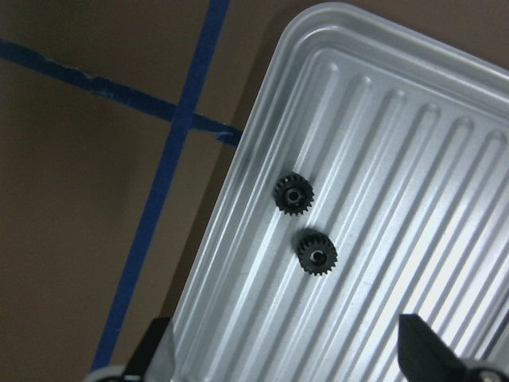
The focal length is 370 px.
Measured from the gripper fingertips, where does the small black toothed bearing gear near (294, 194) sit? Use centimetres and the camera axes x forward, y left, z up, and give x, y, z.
(3.5, -0.9, 5.6)
